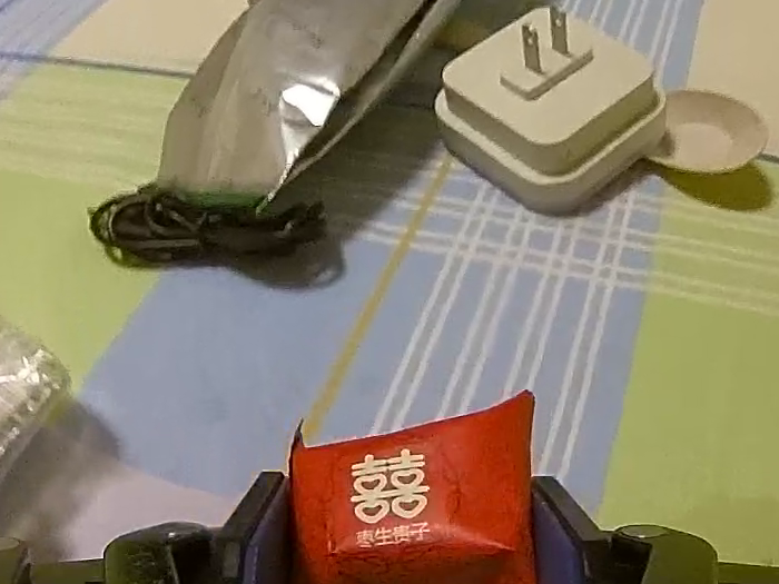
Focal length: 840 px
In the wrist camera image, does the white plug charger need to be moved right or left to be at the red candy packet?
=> left
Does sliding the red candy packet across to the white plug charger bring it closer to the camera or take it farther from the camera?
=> farther
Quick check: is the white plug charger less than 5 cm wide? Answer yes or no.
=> no
